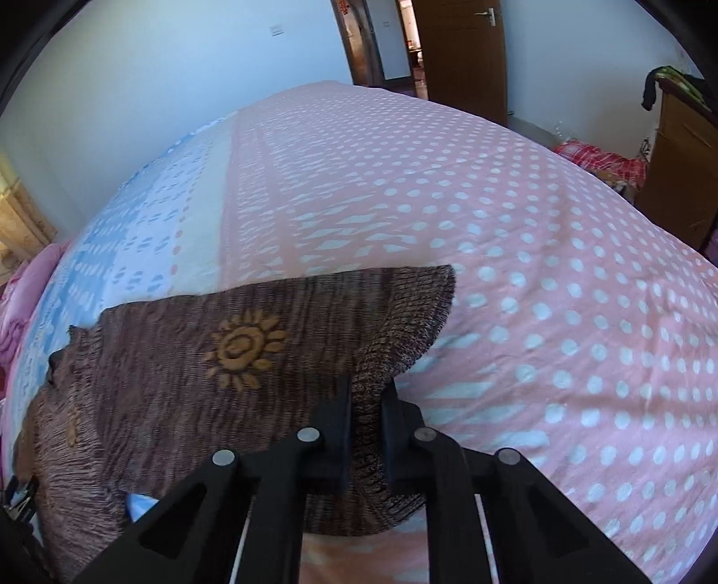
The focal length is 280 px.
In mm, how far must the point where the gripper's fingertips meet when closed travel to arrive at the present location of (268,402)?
51

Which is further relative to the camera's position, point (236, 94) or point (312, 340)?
point (236, 94)

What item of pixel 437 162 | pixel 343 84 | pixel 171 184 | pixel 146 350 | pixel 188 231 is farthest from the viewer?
pixel 343 84

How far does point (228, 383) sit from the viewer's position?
141 millimetres

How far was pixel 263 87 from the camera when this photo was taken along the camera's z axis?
1387 millimetres

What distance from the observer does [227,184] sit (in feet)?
1.066

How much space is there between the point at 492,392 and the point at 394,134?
0.319 metres

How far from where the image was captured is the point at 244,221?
0.249 meters

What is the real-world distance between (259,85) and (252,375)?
2119 millimetres

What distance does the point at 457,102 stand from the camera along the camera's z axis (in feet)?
5.615

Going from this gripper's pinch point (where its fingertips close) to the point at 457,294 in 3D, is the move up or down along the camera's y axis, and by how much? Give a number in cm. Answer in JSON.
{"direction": "up", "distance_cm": 4.4}

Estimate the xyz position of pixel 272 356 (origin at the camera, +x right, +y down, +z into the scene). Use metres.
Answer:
(-0.050, 0.026, 0.146)

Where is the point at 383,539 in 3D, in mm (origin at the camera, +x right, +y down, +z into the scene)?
(9, 98, 86)

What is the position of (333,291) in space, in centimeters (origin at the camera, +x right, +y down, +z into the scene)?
(-1.7, -1.0, 16.4)

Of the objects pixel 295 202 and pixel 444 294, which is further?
pixel 295 202

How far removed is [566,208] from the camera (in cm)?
16.6

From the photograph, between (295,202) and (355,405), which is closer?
(355,405)

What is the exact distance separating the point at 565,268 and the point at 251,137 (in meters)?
0.572

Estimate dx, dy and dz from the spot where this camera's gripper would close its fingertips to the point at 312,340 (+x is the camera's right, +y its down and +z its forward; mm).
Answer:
(-28, -19, 18)

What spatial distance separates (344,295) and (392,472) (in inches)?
4.34

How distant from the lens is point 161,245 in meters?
0.276

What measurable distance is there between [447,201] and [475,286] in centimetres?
8.7

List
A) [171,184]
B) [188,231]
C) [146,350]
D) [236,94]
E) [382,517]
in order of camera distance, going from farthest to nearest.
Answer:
[236,94] → [171,184] → [188,231] → [146,350] → [382,517]

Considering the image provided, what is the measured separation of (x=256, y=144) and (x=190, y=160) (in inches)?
10.12

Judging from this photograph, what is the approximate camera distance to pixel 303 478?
0.208 feet

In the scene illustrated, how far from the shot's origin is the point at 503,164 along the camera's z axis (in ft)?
0.705

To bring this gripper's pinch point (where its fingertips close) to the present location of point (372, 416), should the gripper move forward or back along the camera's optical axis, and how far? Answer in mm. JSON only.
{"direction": "back", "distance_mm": 31}
